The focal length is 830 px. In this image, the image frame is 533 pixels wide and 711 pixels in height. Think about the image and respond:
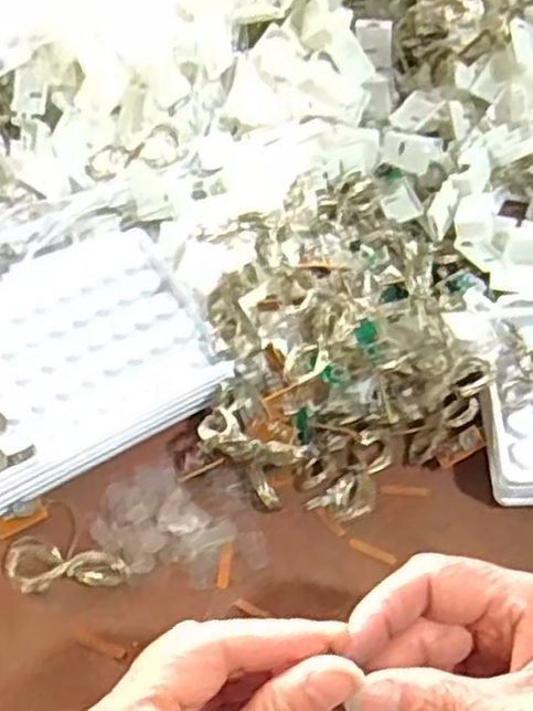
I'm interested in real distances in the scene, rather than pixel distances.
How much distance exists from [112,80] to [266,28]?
0.286 ft

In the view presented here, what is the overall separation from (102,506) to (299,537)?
88 millimetres

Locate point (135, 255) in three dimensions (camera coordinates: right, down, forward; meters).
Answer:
(-0.064, -0.048, 0.417)

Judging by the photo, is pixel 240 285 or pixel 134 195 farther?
pixel 134 195

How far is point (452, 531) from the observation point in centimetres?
36.1

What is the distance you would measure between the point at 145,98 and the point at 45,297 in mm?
131

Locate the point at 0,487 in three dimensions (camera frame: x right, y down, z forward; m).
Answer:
(-0.109, 0.055, 0.346)

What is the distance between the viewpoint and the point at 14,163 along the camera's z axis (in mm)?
459

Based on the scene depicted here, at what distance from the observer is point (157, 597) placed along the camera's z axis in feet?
1.121

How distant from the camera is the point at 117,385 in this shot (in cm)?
37.5

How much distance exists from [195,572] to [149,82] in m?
0.264

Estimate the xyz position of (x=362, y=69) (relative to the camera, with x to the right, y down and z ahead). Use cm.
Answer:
(5.2, -15.1, 45.3)

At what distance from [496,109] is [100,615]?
34.6 centimetres

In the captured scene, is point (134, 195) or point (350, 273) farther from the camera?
point (134, 195)

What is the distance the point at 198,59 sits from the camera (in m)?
0.457

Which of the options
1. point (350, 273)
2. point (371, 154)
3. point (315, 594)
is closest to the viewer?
point (315, 594)

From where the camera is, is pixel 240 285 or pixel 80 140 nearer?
pixel 240 285

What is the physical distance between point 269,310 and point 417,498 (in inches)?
4.27

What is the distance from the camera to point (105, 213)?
1.493 feet

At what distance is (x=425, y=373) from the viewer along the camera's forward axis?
371mm

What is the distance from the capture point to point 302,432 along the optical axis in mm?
368

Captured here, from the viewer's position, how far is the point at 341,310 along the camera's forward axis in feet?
1.211

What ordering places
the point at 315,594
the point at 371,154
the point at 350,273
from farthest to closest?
the point at 371,154 > the point at 350,273 > the point at 315,594
